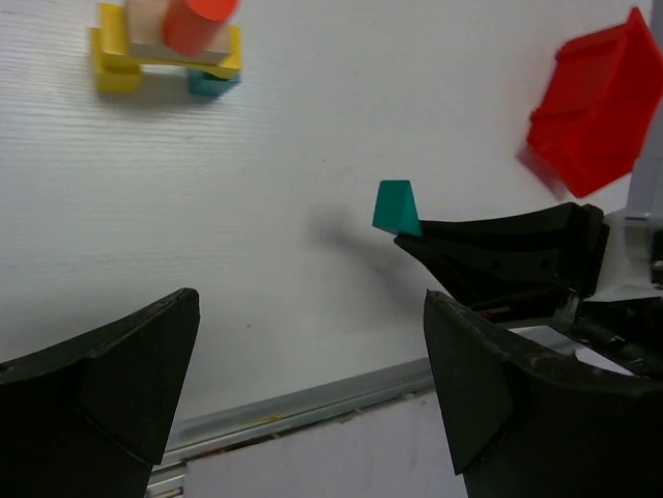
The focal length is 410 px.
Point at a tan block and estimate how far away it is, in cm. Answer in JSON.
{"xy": [141, 35], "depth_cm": 19.4}
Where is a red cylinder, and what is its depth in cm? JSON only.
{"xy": [192, 21], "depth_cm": 16.8}
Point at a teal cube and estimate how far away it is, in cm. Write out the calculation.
Position in the image: (395, 217)
Edges: (396, 181), (396, 234)
Span in the image = 234 - 181 = 53 px
Physical span ≈ 4.0 cm
Distance = focal length * physical span / span in the image = 410 * 4.0 / 53 = 30.9 cm
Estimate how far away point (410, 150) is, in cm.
41.3
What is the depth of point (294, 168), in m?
0.352
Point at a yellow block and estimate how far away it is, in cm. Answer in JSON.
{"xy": [116, 56], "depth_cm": 21.4}
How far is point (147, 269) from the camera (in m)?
0.303
